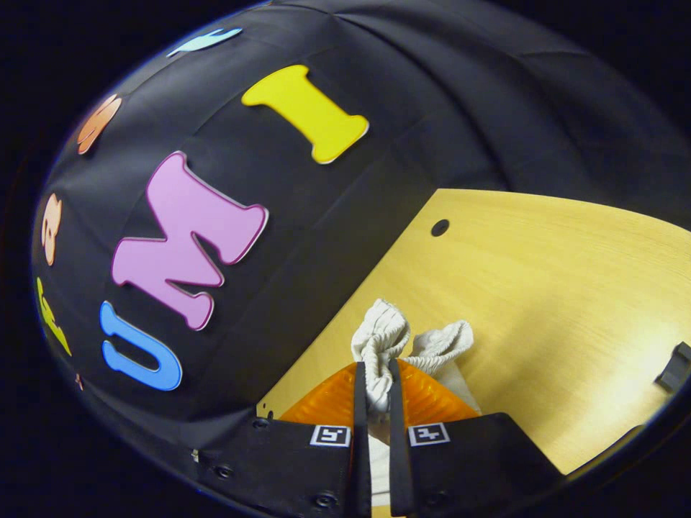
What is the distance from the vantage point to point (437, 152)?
582 mm

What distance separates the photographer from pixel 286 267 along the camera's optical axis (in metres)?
0.505

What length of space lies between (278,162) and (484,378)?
52.9cm

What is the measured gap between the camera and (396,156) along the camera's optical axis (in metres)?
0.522

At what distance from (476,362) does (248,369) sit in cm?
61.6

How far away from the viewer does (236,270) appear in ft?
1.464

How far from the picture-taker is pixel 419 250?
53.7 centimetres

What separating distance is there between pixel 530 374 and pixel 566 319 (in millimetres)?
90

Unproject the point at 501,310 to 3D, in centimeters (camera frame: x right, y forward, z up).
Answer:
(22.2, 27.1, -8.4)

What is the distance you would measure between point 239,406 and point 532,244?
103.3cm

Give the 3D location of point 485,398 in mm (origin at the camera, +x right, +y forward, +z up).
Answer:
(171, 203, -203)

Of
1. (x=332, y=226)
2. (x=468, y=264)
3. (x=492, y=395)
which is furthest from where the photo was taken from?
(x=332, y=226)

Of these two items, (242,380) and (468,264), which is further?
(242,380)

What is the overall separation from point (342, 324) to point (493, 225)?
18.11 inches

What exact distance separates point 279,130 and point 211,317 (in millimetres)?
473

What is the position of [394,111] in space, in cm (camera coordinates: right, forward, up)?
(10.6, 46.0, 42.3)

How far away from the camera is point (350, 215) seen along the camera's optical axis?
53.3 cm

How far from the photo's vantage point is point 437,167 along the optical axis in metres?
0.610

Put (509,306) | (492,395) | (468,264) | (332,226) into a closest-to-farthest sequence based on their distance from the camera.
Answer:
(492,395) < (509,306) < (468,264) < (332,226)

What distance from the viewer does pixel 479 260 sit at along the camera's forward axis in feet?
1.195

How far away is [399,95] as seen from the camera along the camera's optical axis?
17.47 inches

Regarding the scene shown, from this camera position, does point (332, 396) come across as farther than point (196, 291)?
No

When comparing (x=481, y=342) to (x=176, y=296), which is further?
(x=176, y=296)
